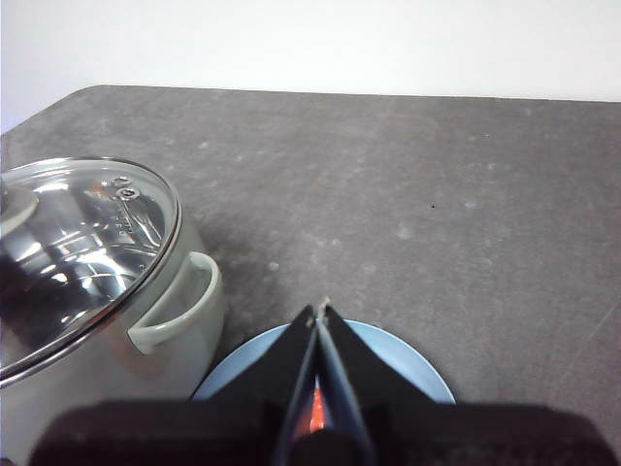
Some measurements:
| the lidded steamer at pixel (147, 321) observed depth | 272 millimetres |
| point (446, 133) observed depth | 617 millimetres |
| point (136, 130) observed depth | 760 millimetres |
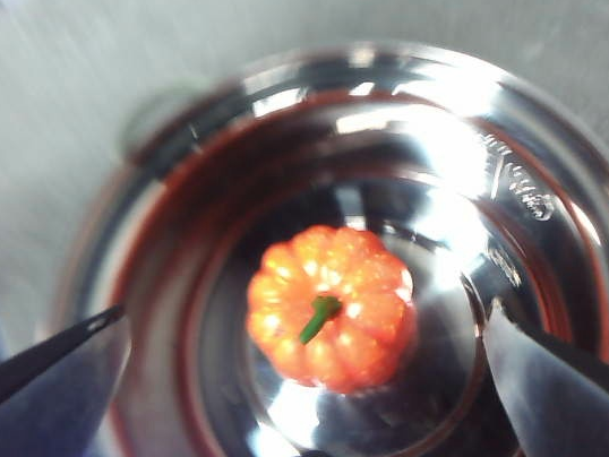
| the pumpkin at pixel (331, 307) observed depth | 215 millimetres |
| point (379, 416) observed depth | 266 millimetres |
| point (394, 319) observed depth | 217 millimetres |
